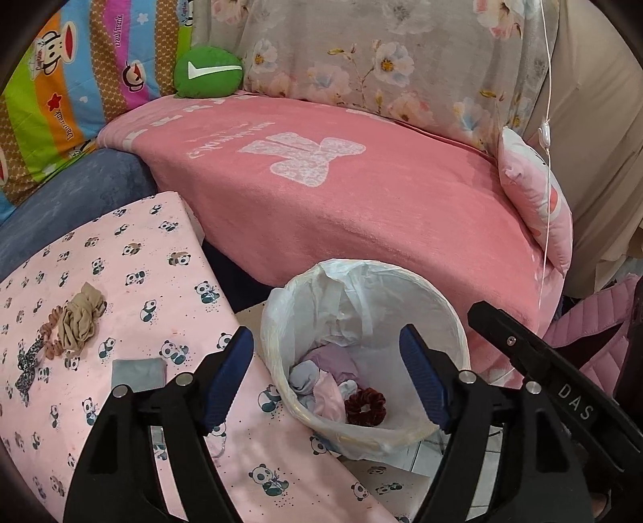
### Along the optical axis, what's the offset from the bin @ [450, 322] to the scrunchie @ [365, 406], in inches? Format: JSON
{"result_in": 2.8}

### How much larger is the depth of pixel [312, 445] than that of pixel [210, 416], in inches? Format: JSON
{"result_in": 4.8}

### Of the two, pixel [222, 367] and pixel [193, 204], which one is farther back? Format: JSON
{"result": "pixel [193, 204]"}

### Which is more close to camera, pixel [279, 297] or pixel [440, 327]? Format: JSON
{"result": "pixel [279, 297]"}

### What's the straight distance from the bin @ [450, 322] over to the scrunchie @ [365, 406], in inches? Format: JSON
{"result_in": 8.1}

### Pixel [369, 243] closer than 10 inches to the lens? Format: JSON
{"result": false}

